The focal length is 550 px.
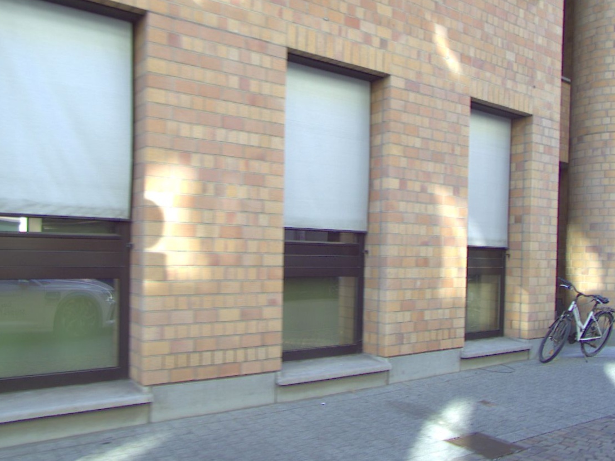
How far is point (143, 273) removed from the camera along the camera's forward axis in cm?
456

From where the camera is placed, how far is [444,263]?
23.5ft

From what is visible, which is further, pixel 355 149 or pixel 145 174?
pixel 355 149

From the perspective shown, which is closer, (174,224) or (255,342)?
(174,224)

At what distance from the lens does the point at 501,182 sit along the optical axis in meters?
8.54

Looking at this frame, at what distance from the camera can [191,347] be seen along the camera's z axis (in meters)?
4.80

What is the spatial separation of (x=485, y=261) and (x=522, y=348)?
4.33ft

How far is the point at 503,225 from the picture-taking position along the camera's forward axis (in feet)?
28.2

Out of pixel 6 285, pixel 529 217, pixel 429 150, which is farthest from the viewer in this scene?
pixel 529 217

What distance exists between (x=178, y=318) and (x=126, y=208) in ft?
3.53

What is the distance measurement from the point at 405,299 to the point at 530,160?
3281 millimetres

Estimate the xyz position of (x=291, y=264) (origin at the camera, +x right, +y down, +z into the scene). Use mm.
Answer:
(-183, 360, 5962)

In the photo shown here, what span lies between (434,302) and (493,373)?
1214 millimetres

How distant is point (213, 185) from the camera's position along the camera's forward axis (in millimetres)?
5018

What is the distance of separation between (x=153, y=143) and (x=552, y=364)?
6.23m

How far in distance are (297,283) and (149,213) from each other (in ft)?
7.58

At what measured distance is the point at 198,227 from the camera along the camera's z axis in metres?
4.91

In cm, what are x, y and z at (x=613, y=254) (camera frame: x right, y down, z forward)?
(523, 42, 1021)

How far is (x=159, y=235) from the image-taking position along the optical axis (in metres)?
4.66

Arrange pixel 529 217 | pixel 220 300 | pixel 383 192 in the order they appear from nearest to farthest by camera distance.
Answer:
pixel 220 300 < pixel 383 192 < pixel 529 217

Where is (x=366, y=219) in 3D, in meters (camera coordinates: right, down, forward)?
(0.69, -0.13, 6.71)

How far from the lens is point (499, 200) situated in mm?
8511

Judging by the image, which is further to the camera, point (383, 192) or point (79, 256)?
point (383, 192)
